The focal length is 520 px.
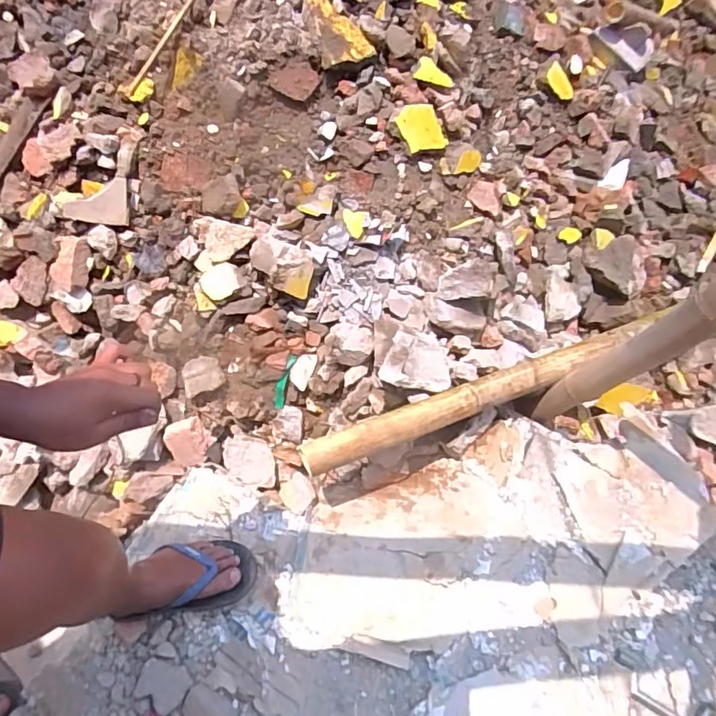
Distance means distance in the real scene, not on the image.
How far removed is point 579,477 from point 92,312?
41.95 inches

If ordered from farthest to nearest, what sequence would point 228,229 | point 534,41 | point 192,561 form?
point 534,41
point 228,229
point 192,561

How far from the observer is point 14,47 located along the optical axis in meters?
1.06

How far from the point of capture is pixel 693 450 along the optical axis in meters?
1.27

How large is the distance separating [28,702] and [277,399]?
0.65 m

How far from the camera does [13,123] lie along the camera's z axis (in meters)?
1.08

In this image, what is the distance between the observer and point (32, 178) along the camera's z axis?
1.07m

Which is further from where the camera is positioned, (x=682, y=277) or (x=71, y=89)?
(x=682, y=277)

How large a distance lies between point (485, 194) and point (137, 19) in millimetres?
874

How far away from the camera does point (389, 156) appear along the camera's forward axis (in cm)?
110.5

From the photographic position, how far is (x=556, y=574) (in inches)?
38.10

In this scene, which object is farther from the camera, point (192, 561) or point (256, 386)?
point (256, 386)

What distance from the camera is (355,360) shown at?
1066mm

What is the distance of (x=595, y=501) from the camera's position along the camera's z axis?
1.02m

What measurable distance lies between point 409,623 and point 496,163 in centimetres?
96.2

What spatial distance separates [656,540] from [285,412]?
0.72m

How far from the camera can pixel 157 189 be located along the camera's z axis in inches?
41.88

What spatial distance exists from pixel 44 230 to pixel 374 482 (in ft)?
2.93

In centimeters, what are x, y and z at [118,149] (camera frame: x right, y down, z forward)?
(-51.6, -45.2, 105.3)

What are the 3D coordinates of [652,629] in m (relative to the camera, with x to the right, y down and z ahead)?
(0.496, 0.454, 0.961)

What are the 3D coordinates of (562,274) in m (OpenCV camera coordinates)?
(0.463, -0.196, 1.207)

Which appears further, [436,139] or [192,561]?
[436,139]

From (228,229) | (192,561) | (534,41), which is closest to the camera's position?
(192,561)
